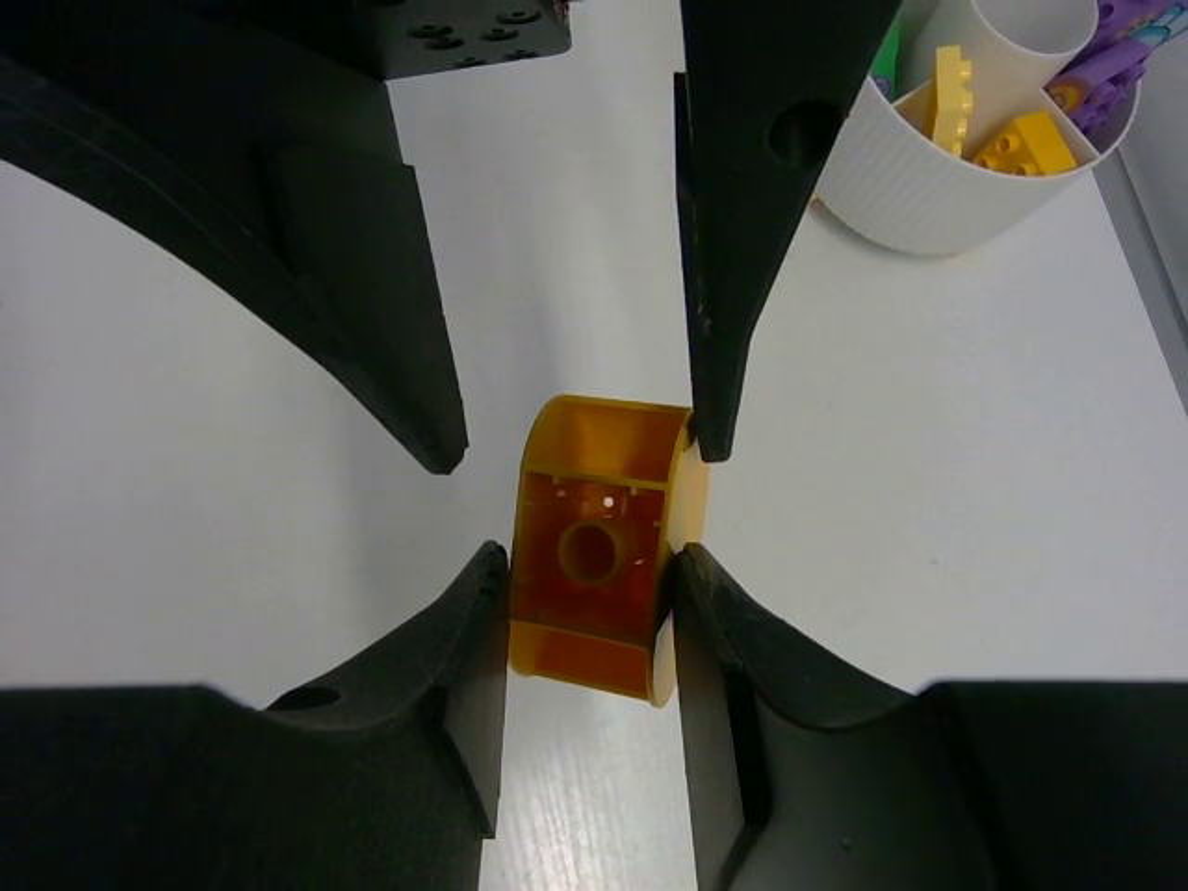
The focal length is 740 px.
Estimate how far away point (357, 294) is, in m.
0.121
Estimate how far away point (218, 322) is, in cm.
35.4
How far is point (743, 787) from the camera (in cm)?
7.5
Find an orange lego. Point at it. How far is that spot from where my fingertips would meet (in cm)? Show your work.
Where the fingertips would meet: at (585, 564), depth ≈ 14.9 cm
Orange lego: at (613, 474), depth ≈ 14.8 cm
Forward = object depth - fingertip depth = 14.8 - 14.9 = -0.1 cm
Right of the fingertips ≈ 0.6 cm
Down from the fingertips ≈ -1.8 cm
Straight-line distance = sqrt(forward^2 + right^2 + down^2) = sqrt((-0.1)^2 + 0.6^2 + (-1.8)^2) = 1.9 cm
